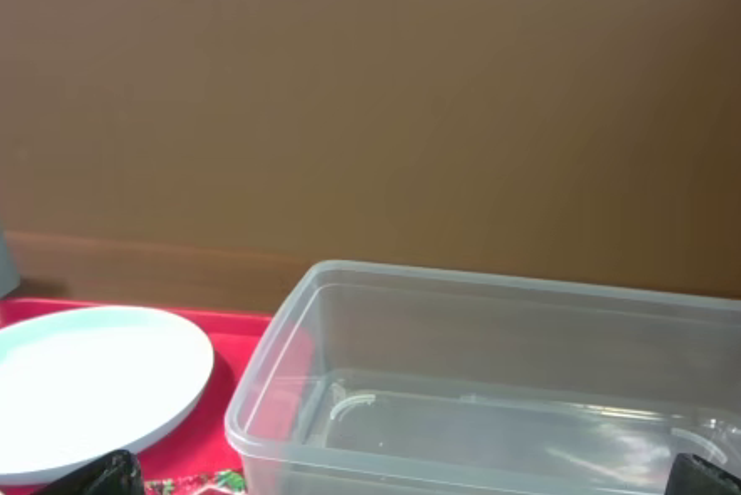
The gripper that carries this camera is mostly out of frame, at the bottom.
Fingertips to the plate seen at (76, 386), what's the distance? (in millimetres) 372
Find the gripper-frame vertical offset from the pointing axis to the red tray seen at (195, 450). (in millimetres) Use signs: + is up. -170
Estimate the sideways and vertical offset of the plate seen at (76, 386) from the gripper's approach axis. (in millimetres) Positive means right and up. [-234, -157]
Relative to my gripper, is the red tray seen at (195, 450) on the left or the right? left
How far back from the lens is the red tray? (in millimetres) 342
